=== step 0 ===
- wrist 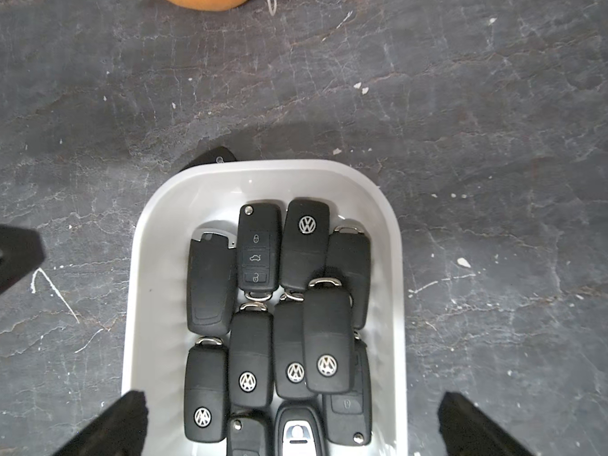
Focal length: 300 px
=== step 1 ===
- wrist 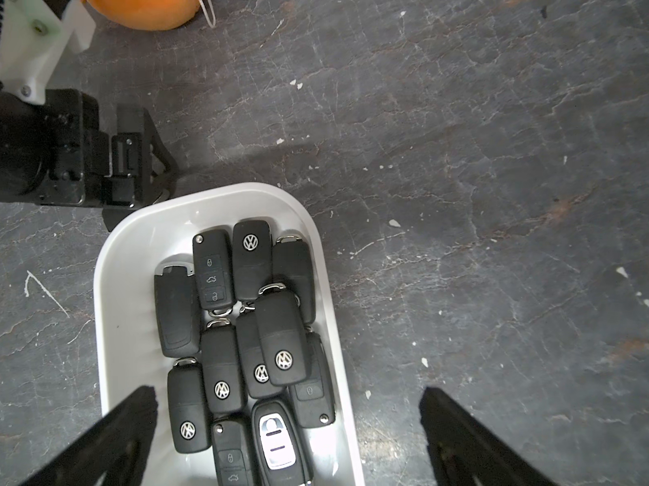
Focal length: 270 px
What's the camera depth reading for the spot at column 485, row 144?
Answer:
240 millimeters
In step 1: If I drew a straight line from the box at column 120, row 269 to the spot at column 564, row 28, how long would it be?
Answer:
395 millimeters
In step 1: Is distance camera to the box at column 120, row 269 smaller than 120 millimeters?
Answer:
no
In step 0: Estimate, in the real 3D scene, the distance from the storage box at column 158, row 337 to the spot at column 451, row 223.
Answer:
225 millimeters
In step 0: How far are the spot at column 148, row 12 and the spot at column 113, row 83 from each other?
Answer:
72 millimeters
